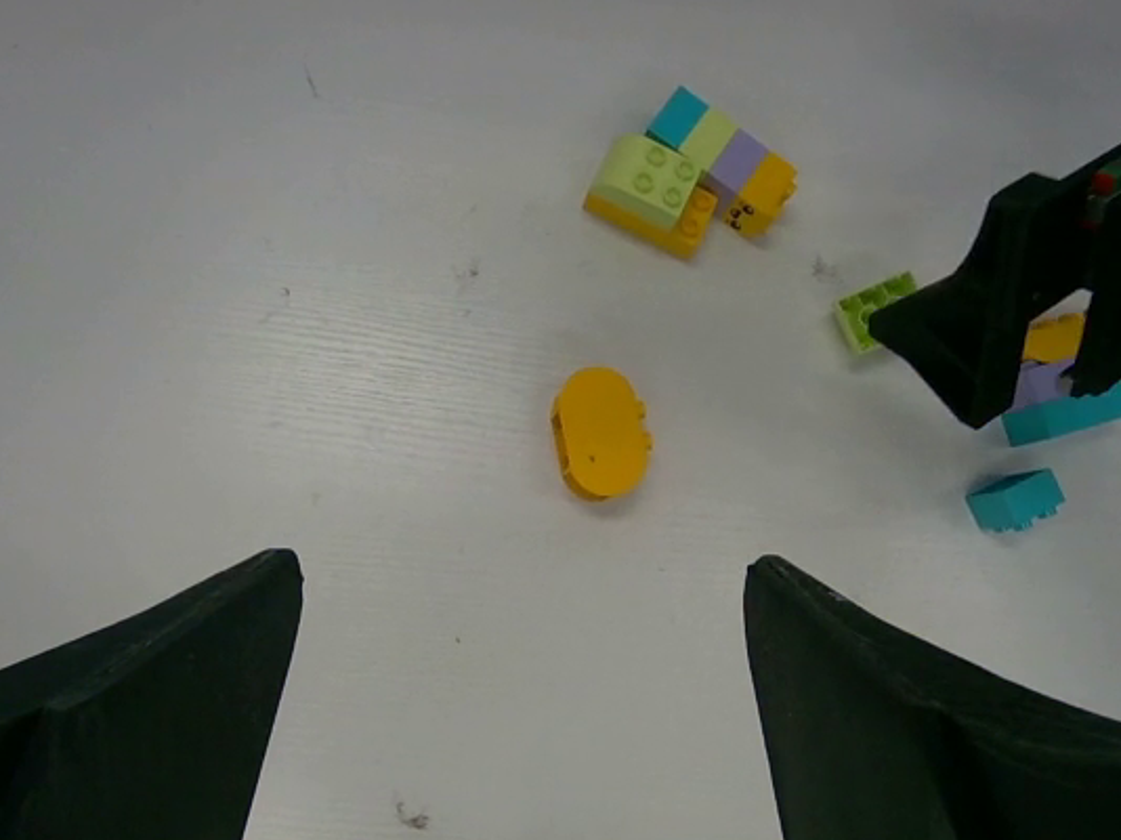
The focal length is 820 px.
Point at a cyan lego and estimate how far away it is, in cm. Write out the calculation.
Location: (1008, 505)
Edge pixels: (1004, 477), (1028, 526)
Size in the image = sqrt((1028 - 1004)^2 + (526 - 477)^2) = 55 px
Real size: about 2.7 cm
Depth = focal length * real size / size in the image = 820 * 2.7 / 55 = 40.3 cm
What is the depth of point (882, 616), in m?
0.43
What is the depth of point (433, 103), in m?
0.44
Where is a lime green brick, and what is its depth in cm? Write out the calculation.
Location: (645, 179)
Edge pixels: (605, 158), (688, 200)
Size in the image = sqrt((688 - 605)^2 + (200 - 158)^2) = 93 px
Real size: about 4.7 cm
Depth = focal length * real size / size in the image = 820 * 4.7 / 93 = 41.4 cm
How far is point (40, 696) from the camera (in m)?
0.08
